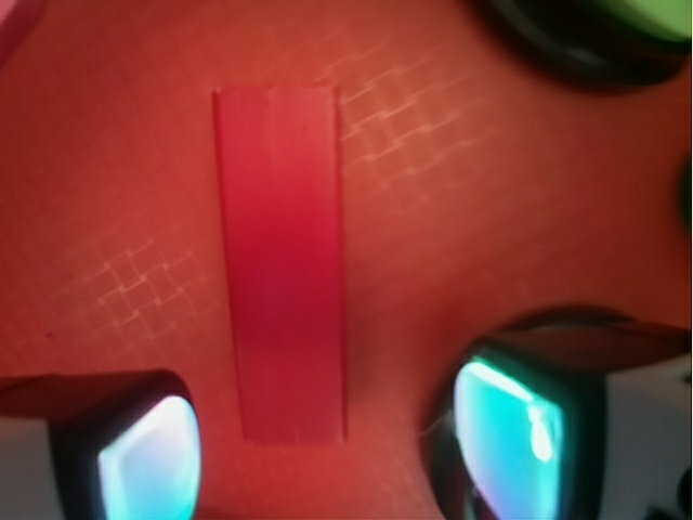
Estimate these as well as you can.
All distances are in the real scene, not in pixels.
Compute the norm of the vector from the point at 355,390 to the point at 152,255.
About 7.4cm.
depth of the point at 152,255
10.5cm.
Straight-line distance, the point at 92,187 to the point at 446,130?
That's roughly 10.4cm.
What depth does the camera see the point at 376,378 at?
Roughly 10.8cm.
